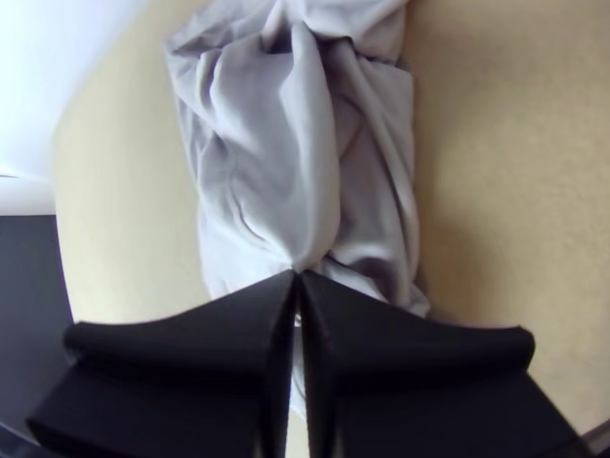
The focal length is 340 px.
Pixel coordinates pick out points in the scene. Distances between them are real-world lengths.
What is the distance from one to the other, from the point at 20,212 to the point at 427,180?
1.77 meters

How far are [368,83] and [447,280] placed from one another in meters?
0.14

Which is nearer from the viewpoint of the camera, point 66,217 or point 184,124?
point 184,124

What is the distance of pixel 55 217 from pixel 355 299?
1891mm

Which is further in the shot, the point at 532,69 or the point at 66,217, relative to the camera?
the point at 66,217

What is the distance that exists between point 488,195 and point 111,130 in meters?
0.52

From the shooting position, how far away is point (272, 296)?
0.08 metres

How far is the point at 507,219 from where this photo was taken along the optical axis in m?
0.19

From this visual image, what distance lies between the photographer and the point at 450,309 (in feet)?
0.71

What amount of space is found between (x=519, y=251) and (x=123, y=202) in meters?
0.48

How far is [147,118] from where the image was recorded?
15.51 inches

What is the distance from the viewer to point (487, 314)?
20.1 centimetres

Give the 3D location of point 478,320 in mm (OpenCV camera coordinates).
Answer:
(119, 66, 204)

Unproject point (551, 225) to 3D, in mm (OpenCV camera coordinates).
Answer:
(158, 2, 173)

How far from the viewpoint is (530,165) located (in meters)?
0.18

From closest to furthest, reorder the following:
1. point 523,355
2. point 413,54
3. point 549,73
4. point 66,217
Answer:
point 523,355 → point 549,73 → point 413,54 → point 66,217

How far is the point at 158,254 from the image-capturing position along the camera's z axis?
15.53 inches

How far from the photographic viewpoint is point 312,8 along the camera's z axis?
7.11 inches

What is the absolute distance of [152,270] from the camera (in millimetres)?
406

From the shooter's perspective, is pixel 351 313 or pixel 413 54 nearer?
pixel 351 313

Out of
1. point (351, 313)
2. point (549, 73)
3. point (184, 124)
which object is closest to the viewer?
point (351, 313)

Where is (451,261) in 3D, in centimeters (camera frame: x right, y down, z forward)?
(9.9, 2.4, 21.3)

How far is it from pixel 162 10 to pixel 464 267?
1.614 feet
